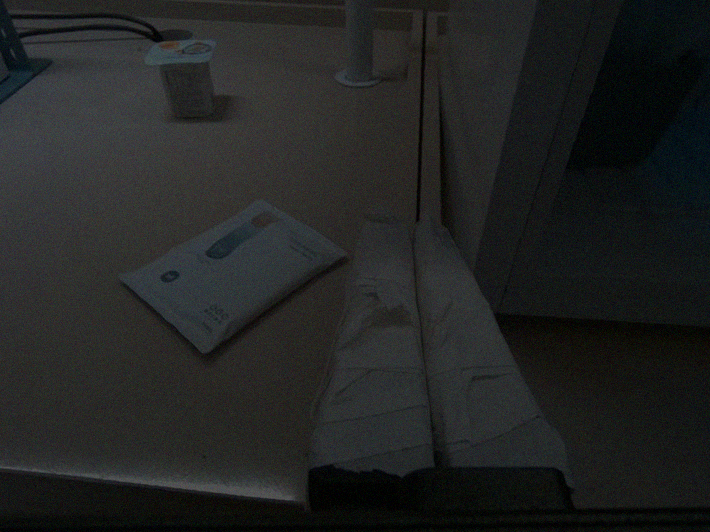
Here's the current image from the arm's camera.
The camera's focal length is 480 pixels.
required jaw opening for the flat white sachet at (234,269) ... 4.7 inches
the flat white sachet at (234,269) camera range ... 12.9 inches
